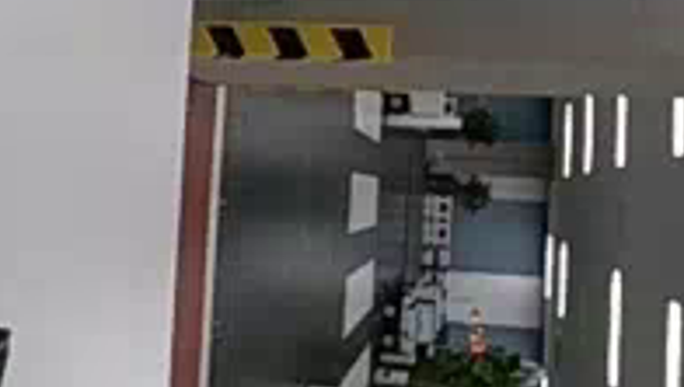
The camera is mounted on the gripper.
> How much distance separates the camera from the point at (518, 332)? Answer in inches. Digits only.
531
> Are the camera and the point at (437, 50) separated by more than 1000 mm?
yes
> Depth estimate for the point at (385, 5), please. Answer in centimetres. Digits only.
215
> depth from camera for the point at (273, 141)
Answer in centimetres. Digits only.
409
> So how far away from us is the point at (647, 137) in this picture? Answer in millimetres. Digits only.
7406
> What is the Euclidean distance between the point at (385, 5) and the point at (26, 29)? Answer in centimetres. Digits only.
185
